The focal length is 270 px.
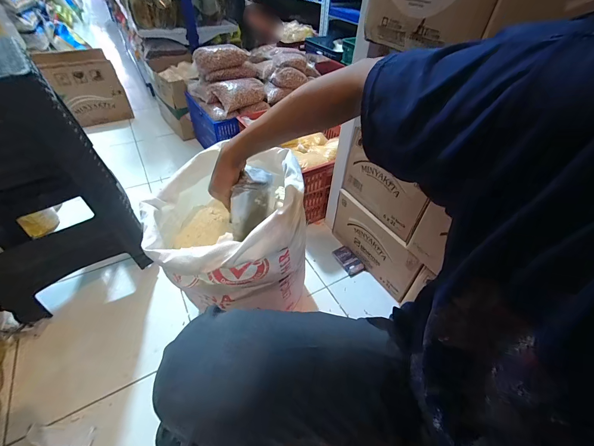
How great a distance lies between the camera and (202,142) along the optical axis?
1380mm

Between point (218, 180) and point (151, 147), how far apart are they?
1211mm

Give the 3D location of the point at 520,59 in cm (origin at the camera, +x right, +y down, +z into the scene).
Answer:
(16.5, -12.1, 20.0)

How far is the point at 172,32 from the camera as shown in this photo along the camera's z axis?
1633 millimetres

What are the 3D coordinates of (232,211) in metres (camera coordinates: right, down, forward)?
(-0.119, -0.022, 0.501)

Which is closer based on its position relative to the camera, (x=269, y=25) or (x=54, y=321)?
(x=54, y=321)

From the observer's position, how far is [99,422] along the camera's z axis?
587 millimetres

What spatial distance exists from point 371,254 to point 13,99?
0.891m

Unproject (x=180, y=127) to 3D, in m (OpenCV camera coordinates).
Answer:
(-0.607, -0.498, 1.405)

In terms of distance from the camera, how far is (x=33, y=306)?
68.6 cm

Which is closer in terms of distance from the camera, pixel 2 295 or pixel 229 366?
pixel 229 366

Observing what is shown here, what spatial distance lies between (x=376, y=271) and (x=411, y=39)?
24.14 inches

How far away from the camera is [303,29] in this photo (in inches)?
84.38

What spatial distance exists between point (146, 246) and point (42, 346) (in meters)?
0.554

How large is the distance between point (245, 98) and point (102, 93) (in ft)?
2.944

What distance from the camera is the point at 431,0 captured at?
0.433 m

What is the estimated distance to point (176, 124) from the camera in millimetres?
1400

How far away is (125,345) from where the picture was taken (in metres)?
0.693

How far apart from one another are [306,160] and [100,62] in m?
1.272

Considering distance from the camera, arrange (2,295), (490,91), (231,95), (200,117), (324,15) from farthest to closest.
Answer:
(324,15) > (200,117) > (231,95) > (2,295) > (490,91)

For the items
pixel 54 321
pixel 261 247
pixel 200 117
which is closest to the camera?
pixel 261 247

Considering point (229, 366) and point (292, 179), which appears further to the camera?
point (292, 179)

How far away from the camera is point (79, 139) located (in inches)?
23.65
